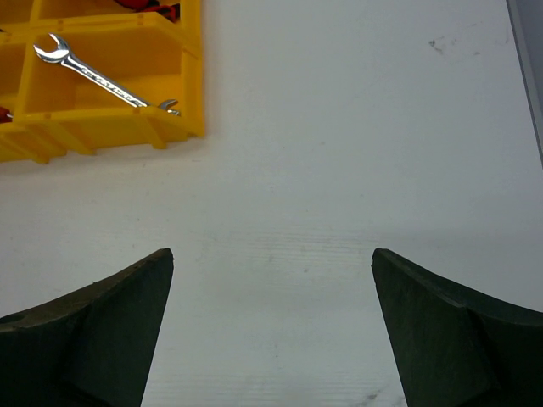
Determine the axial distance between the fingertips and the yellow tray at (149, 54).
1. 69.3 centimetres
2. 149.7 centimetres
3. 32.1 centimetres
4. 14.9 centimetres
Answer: 3.
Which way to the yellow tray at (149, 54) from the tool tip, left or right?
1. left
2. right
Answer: 1.
